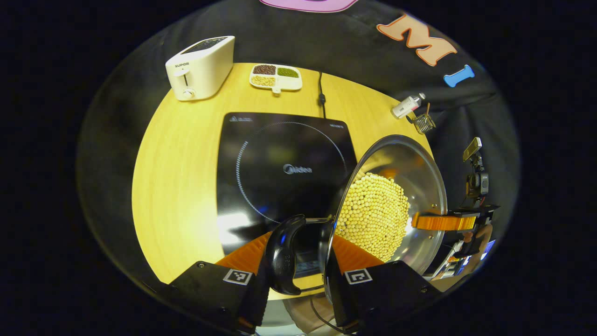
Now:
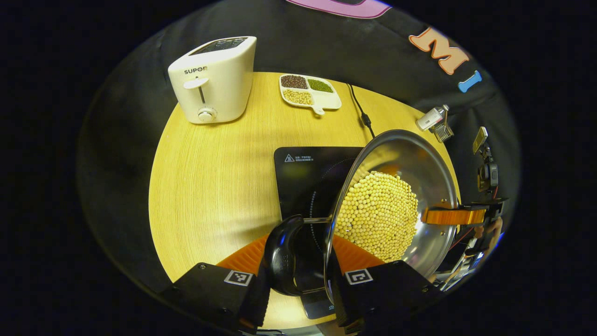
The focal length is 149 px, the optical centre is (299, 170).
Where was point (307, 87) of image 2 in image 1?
[274, 73]
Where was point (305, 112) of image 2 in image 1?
[266, 92]
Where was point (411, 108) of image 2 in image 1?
[387, 97]
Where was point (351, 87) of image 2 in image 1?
[321, 75]
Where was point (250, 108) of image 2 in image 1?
[223, 89]
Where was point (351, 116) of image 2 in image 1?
[310, 96]
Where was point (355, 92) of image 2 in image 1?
[324, 78]
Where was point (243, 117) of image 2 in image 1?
[216, 95]
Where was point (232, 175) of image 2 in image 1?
[198, 136]
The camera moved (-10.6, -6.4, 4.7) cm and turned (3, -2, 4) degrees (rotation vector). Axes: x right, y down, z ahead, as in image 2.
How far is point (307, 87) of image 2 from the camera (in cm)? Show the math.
Same point in image 1: (274, 73)
Lens distortion: too large to triangulate
Depth by eye: about 34.0 cm
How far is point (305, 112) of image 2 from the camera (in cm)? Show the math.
Same point in image 1: (266, 92)
Lens distortion: too large to triangulate
Depth by eye: about 31.5 cm
